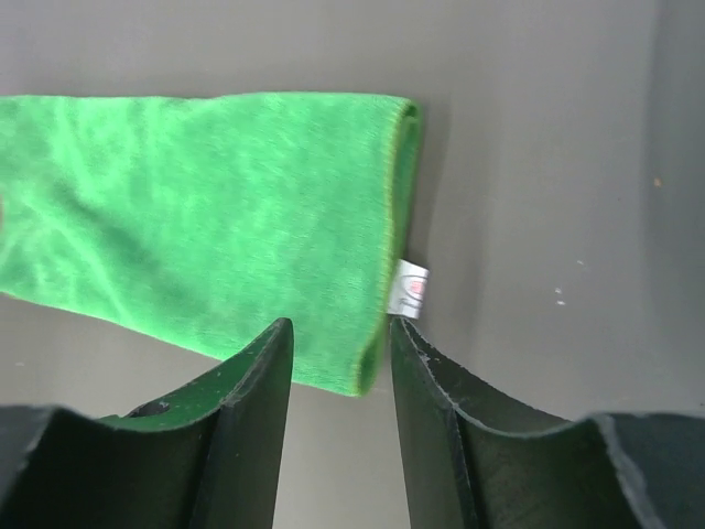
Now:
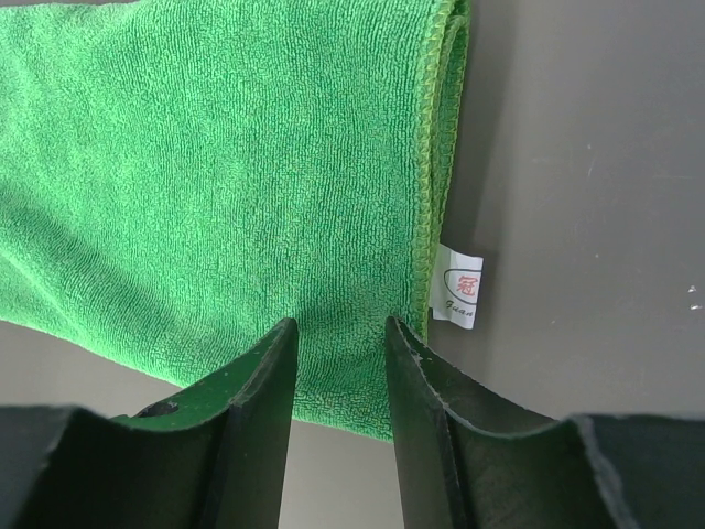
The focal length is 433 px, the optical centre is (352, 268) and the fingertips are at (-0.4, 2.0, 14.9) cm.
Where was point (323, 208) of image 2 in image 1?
[324, 227]
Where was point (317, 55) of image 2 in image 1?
[326, 132]
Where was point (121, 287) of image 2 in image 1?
[173, 284]
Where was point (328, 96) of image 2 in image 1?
[331, 157]
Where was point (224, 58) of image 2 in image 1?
[267, 133]
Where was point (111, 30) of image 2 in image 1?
[196, 112]
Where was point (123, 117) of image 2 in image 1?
[194, 167]
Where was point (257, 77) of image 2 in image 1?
[286, 145]
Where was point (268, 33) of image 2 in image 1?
[296, 118]
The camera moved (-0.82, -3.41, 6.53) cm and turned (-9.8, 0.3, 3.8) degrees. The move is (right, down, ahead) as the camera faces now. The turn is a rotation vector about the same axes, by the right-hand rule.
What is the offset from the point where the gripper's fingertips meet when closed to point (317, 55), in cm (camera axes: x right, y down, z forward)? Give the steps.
Same point in image 1: (326, 132)
Lens distortion: small
With the camera's turn undone = (326, 132) rotated by (9.8, -0.3, -3.8) degrees = (310, 47)
Shift in y = 47 - 55 = -8 px, too small to triangulate
Depth ~ 13.6 cm
Right of the camera = (x - centre x) * depth / focal length = (317 - 352) * 13.6 / 433 = -1.1 cm
Down from the camera = (y - centre y) * depth / focal length = (55 - 268) * 13.6 / 433 = -6.7 cm
Offset = (right, down, depth) - fingertips = (-1.1, -6.7, 13.6) - (-0.4, 2.0, 14.9) = (-0.7, -8.7, -1.3) cm
Between the fingers? no
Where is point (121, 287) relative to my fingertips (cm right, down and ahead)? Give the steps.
Same point in image 1: (173, 284)
Lens distortion: small
With the camera's turn undone = (173, 284) rotated by (9.8, -0.3, -3.8) degrees = (168, 222)
Shift in y = 222 - 287 = -65 px
Pixels from centre = 222 - 268 = -46 px
Depth = (focal length * move down - pixels from centre * move ahead) / shift = (433 * (-3.41) - (-46) * 6.53) / (-65) = (-1476.53 - (-300.38)) / (-65) = -1176.15 / (-65) = 18.1 cm
Right of the camera = (x - centre x) * depth / focal length = (121 - 352) * 18.1 / 433 = -9.7 cm
Down from the camera = (y - centre y) * depth / focal length = (287 - 268) * 18.1 / 433 = 0.8 cm
Offset = (right, down, depth) - fingertips = (-9.7, 0.8, 18.1) - (-0.4, 2.0, 14.9) = (-9.3, -1.2, 3.2) cm
Between the fingers? no
